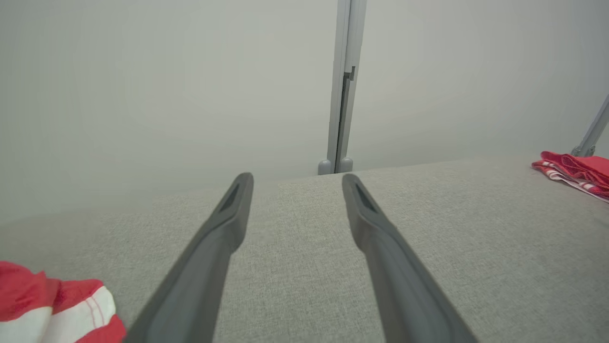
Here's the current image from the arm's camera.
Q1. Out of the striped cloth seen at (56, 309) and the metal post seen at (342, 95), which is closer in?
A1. The striped cloth

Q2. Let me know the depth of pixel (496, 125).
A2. 77.0 cm

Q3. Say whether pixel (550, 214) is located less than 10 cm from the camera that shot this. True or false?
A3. False

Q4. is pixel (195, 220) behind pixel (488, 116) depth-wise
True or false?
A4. False

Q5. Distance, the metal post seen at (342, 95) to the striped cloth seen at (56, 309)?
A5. 62.7 cm

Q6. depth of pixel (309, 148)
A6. 66.9 cm

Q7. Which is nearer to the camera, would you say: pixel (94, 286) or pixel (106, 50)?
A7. Pixel (94, 286)

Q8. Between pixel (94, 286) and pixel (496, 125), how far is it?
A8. 105.0 cm

